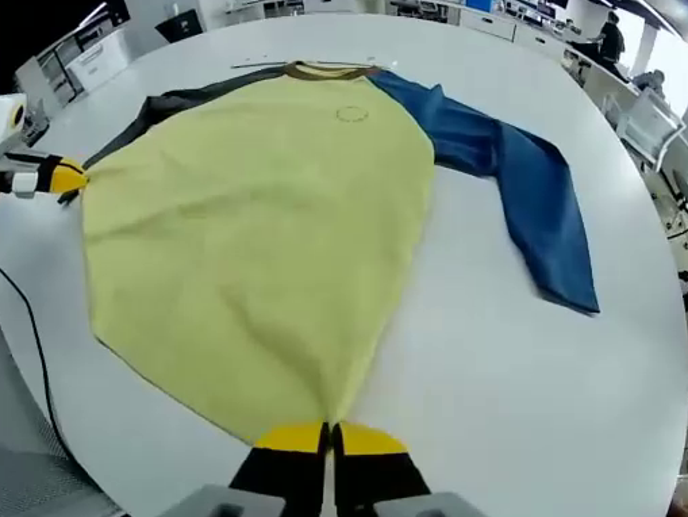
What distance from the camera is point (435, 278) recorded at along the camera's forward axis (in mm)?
168

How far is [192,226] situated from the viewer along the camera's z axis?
19.7 cm

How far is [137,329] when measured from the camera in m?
0.151

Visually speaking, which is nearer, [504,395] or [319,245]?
[504,395]

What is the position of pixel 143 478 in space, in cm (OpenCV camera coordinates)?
(-12.0, 13.0, 10.0)

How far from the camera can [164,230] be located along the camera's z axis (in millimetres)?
197

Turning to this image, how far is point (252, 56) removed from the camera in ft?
1.453

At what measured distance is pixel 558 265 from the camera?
0.166m

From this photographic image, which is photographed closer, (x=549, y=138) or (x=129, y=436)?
(x=129, y=436)

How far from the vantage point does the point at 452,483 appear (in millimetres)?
103

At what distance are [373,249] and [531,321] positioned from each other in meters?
0.113

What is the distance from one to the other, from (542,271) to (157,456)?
0.908 feet

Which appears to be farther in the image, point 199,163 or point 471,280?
point 199,163

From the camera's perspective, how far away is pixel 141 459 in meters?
0.107

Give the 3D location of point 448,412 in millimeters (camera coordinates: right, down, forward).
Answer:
(56, 78, 125)

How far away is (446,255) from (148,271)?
212 millimetres

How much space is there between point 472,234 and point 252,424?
0.595 feet

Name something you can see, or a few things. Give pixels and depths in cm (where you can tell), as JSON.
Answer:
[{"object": "round white table", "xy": [491, 387], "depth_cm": 13.0}, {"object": "cable", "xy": [35, 333]}]
